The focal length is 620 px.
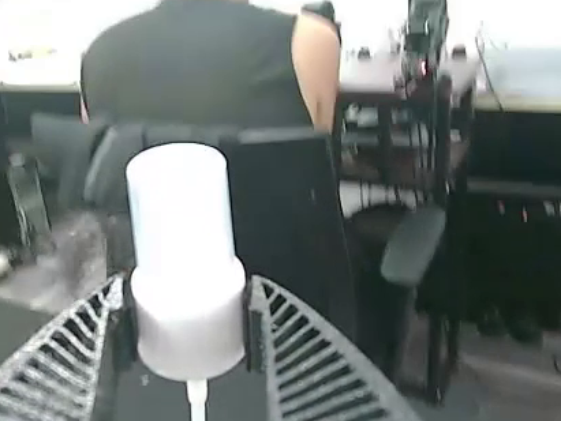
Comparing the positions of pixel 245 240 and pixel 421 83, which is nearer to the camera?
pixel 245 240

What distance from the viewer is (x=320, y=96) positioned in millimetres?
866

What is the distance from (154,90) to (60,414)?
0.775m

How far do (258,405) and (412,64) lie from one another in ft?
2.449

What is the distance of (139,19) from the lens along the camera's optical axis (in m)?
0.849

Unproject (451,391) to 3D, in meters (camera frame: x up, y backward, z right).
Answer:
(-0.367, -1.324, 0.343)

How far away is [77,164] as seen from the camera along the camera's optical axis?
0.794m

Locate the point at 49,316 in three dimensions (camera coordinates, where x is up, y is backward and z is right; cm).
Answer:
(-11.6, -66.0, -25.0)

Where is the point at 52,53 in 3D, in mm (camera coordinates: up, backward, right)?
(524, -1992, -760)

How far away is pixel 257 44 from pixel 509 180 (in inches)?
35.30

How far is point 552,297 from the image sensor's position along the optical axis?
4.726ft

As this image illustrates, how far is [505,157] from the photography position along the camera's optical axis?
4.846ft

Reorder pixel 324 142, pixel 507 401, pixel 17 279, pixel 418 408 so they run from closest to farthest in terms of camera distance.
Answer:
1. pixel 418 408
2. pixel 324 142
3. pixel 507 401
4. pixel 17 279

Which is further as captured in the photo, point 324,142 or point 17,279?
point 17,279

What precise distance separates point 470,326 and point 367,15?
32.36 inches

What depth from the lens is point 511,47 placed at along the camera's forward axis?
1549 mm

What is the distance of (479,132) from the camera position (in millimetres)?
1465

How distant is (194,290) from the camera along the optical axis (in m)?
0.124

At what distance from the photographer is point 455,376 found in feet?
4.454

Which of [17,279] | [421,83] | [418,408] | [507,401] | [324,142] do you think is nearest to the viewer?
[418,408]

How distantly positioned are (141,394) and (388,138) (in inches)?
29.23

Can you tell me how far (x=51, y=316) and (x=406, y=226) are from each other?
22.60 inches
